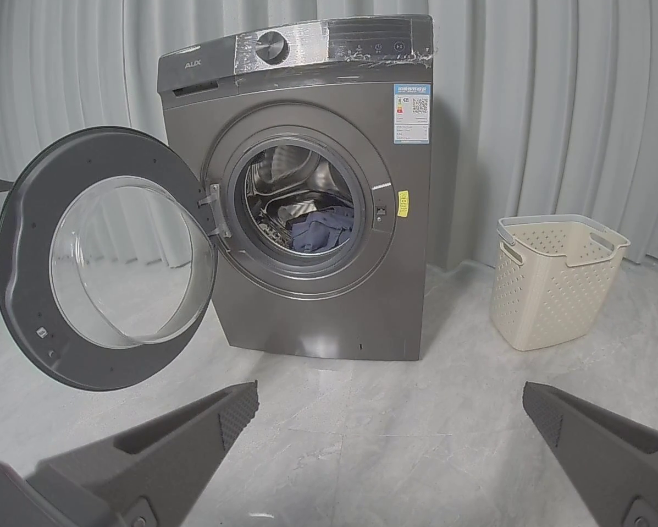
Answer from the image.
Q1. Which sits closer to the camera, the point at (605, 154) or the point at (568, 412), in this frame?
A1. Between the point at (605, 154) and the point at (568, 412), the one that comes first in depth is the point at (568, 412).

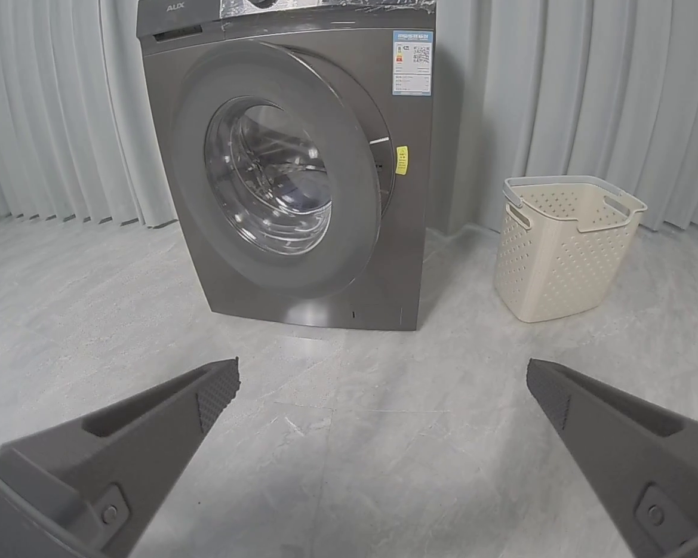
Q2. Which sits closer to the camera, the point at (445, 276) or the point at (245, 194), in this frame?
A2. Between the point at (445, 276) and the point at (245, 194), the one that comes first in depth is the point at (245, 194).

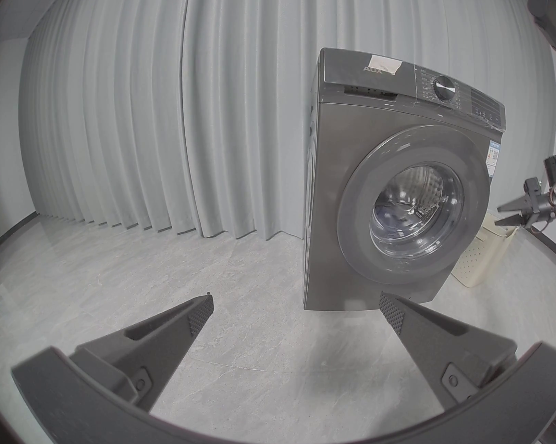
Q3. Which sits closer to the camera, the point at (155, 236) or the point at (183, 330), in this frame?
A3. Between the point at (155, 236) and the point at (183, 330), the one that comes first in depth is the point at (183, 330).

